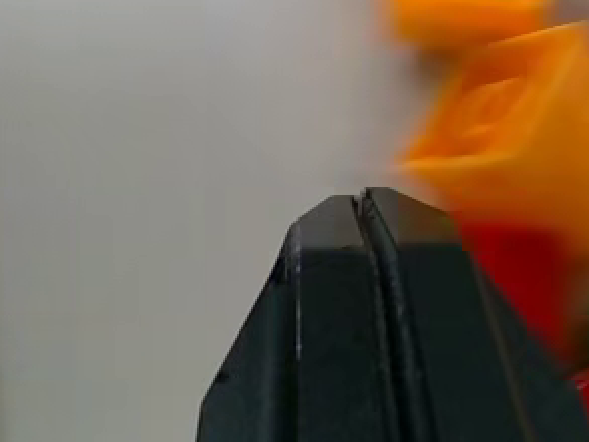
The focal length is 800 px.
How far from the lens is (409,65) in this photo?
0.549 ft

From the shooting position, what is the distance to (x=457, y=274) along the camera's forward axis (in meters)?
0.07

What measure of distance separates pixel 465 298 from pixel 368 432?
16 mm

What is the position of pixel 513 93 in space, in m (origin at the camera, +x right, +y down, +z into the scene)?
(0.037, -0.022, 0.133)

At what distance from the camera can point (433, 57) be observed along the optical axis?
0.547 feet

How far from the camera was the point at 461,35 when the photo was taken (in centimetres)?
15.2

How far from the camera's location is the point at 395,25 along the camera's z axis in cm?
16.1

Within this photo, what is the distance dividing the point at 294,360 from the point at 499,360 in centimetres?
1.7

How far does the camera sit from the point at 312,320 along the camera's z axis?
2.75 inches

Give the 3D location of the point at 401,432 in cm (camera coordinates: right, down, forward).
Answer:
(0.8, 1.6, 6.1)

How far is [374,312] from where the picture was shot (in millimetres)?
69

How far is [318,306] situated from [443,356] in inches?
0.48

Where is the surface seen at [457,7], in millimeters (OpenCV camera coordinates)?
(31, -41, 147)

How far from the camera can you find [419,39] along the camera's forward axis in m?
0.16

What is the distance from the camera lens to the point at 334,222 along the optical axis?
86 mm
